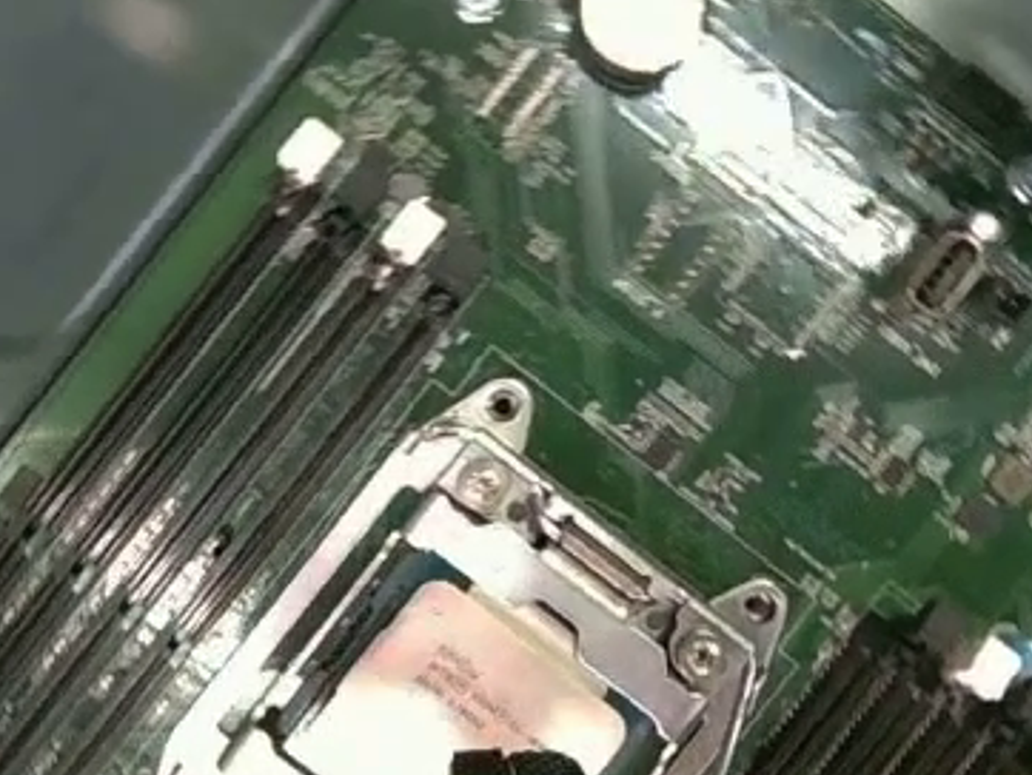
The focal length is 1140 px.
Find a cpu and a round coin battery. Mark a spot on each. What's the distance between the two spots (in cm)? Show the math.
Cpu: pixel (423, 702), depth ≈ 18.5 cm
Round coin battery: pixel (640, 12), depth ≈ 18.9 cm
Offset across the image ≈ 12.0 cm
Depth offset = 18.9 − 18.5 = 0.4 cm
Straight-line distance = √(offset across the image² + depth offset²) = √(12.0² + 0.4²) = 12.0 cm
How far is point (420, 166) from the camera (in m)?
0.194
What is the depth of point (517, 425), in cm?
19.3
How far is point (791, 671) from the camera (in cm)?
19.4
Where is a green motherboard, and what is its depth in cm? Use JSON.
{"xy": [819, 243], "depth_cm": 19.5}
